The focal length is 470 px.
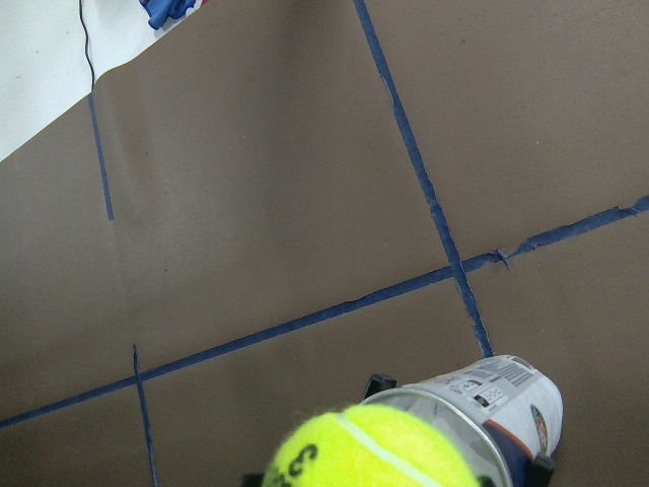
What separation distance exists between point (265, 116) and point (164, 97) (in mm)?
162

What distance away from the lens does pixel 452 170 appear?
405mm

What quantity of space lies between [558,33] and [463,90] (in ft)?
0.269

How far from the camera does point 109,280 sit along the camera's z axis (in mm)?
603

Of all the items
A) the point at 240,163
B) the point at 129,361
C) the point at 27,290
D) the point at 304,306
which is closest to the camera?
the point at 304,306

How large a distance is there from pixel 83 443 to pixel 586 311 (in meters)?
0.599

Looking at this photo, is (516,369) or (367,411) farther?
(516,369)

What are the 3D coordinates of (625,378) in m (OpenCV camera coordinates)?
(0.213, 0.097, 0.332)

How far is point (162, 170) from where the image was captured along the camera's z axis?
1.886 ft

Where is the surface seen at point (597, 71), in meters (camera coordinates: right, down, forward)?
(0.209, -0.131, 0.359)

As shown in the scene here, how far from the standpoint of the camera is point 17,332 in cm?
68.9

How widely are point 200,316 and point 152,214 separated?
0.147 meters

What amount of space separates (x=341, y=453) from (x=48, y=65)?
3.367ft

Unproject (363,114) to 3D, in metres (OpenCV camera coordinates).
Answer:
(0.036, -0.123, 0.451)

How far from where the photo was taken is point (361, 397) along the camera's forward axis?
0.425m

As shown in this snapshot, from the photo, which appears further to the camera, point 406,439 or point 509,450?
point 509,450

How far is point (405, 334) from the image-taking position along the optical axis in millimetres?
411

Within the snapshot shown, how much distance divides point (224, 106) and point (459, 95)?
26.7cm

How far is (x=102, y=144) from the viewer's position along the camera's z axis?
25.01 inches

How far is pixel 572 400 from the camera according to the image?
13.64 inches

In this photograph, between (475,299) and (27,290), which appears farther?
(27,290)

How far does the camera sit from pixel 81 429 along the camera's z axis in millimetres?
603

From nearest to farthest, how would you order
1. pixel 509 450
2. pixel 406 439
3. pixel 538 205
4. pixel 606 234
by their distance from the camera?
pixel 406 439
pixel 509 450
pixel 606 234
pixel 538 205
